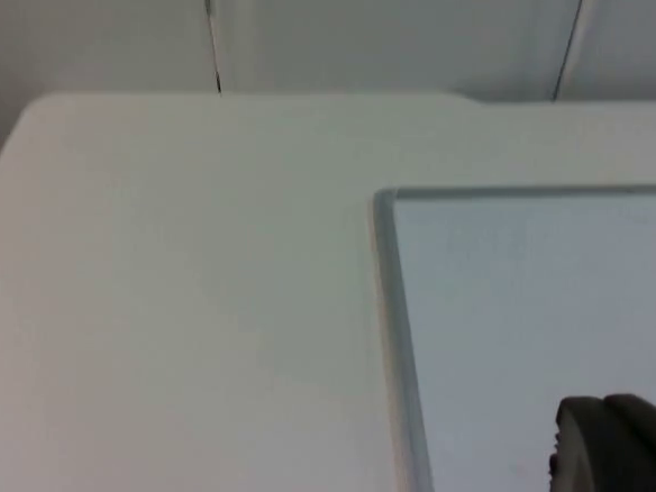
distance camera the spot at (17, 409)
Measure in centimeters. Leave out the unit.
47

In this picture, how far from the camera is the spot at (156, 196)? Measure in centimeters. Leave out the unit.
65

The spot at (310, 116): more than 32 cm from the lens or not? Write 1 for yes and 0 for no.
1

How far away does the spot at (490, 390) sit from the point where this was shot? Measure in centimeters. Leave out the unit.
49

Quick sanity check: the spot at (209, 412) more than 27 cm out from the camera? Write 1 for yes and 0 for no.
1

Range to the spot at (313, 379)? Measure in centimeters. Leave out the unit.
49

